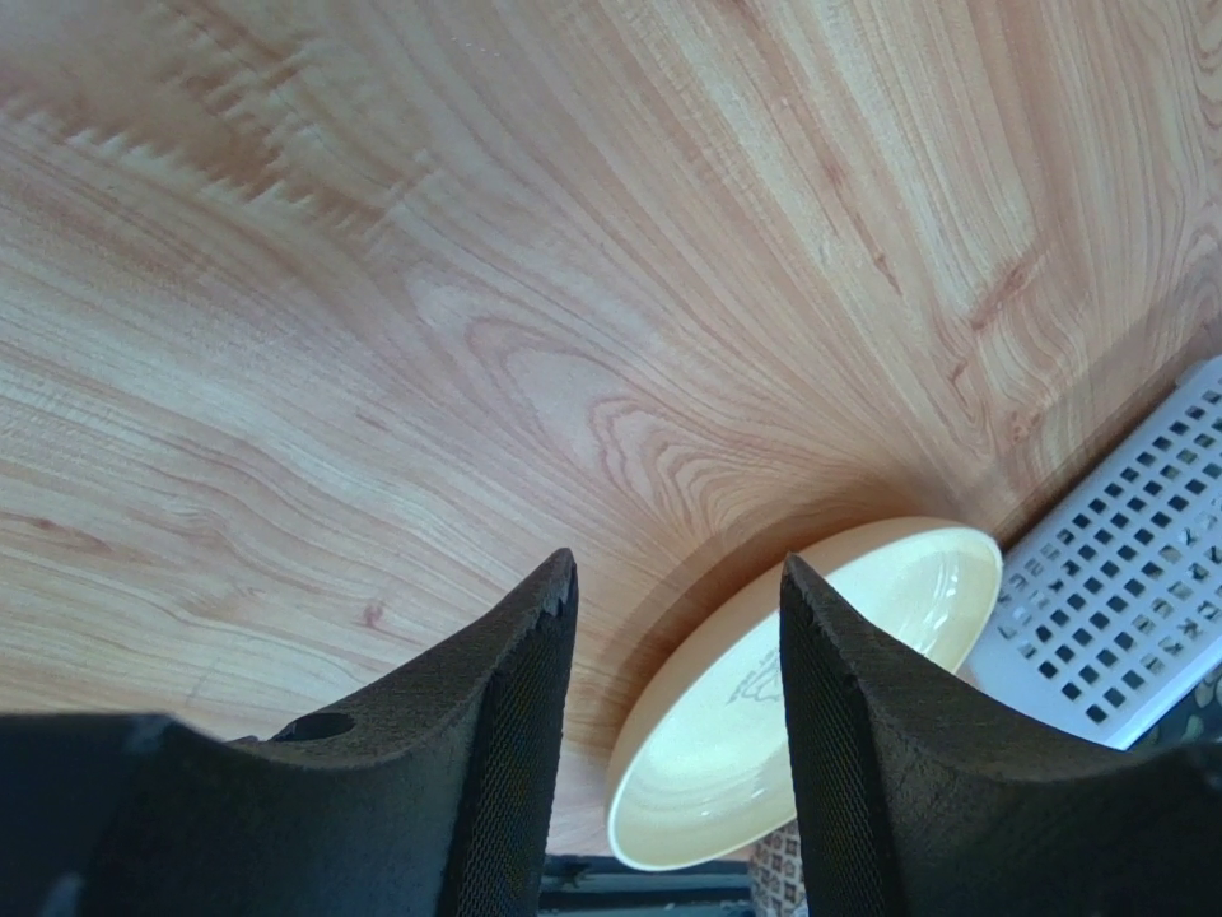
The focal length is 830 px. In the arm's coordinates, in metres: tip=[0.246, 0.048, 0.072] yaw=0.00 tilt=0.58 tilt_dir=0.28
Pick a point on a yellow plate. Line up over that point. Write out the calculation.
Yellow plate: pixel (700, 791)
Where the gripper would land: (524, 381)
Gap right in the picture ≈ 0.054 m
Gap up in the picture ≈ -0.250 m
Picture right, in the arm's axes = (cos(yaw), sin(yaw)) = (cos(0.00), sin(0.00)) = (1.000, 0.000)
Picture up, in the arm's axes = (-sin(yaw), cos(yaw)) = (0.000, 1.000)
Move = gap right × picture right + gap up × picture up = 0.054 × (1.000, 0.000) + (-0.250) × (0.000, 1.000) = (0.054, -0.250) m
New position = tip + move = (0.246, 0.048) + (0.054, -0.250) = (0.300, -0.202) m
Length of the move = √(0.054² + (-0.250)²) = 0.256 m
Lined up already (within 0.02 m)? 0.256 ≥ 0.02, so no
